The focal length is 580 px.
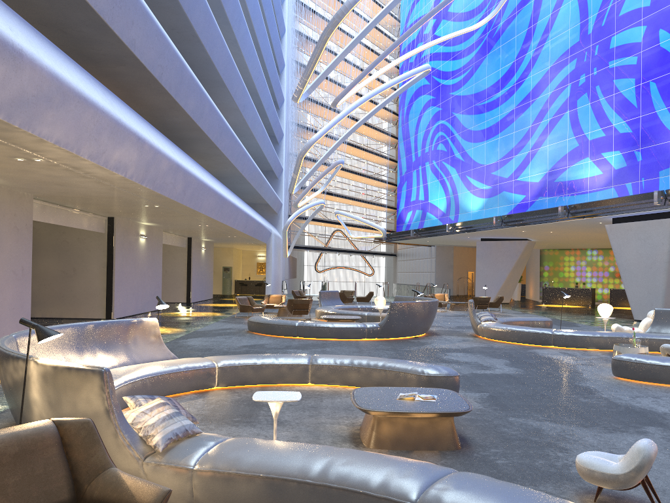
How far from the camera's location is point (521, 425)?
21.3 ft

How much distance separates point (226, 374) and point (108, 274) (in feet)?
42.3

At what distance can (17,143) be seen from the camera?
8.33 meters

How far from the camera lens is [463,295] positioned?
2018 inches

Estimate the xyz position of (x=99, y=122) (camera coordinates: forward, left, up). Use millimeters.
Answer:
(9279, 3774, 2385)

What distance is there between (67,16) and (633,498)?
1254 cm

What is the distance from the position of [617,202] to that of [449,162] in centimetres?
1665

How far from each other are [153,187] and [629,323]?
18.0 metres

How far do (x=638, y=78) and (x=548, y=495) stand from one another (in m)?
24.1

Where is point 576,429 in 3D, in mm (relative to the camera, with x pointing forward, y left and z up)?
(6352, -2648, -1736)

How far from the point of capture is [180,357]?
1108 cm

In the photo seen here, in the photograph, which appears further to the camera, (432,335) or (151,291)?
(151,291)

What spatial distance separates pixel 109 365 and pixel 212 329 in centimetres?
919

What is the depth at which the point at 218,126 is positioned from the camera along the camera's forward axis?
62.7 feet

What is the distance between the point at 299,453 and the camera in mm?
3978

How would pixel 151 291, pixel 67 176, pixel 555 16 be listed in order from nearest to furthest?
pixel 67 176, pixel 151 291, pixel 555 16

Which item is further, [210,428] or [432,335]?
[432,335]

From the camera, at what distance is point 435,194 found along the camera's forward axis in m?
39.2

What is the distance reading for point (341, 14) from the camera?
59.9 ft

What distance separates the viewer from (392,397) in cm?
599

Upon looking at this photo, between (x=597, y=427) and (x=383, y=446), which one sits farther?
(x=597, y=427)

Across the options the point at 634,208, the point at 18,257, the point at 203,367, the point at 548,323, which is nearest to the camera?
the point at 203,367

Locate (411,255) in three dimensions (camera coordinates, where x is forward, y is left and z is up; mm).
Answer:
(57981, -7621, 1556)
